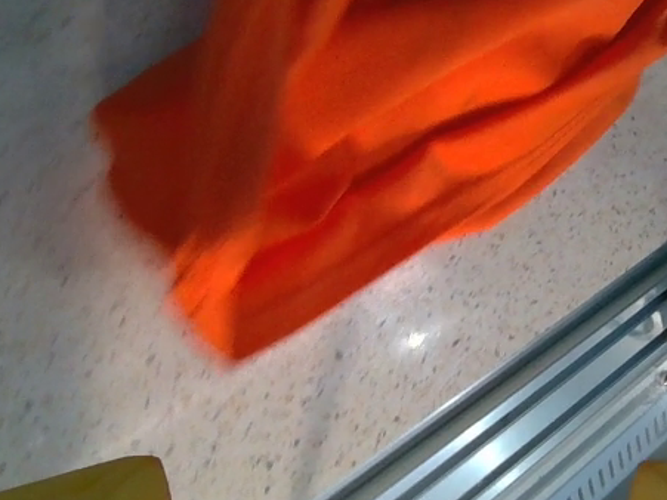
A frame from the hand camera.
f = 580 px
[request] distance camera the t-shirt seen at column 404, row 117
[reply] It's 262 mm away.
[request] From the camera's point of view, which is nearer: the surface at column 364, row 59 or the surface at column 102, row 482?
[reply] The surface at column 102, row 482, I think.
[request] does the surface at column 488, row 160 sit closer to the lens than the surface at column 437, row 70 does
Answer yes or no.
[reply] no
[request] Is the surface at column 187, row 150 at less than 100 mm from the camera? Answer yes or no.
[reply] no
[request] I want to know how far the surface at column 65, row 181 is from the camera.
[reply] About 230 mm from the camera.
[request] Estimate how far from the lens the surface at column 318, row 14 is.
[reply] I'd estimate 213 mm.
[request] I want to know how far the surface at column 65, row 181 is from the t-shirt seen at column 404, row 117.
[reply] I get 142 mm.
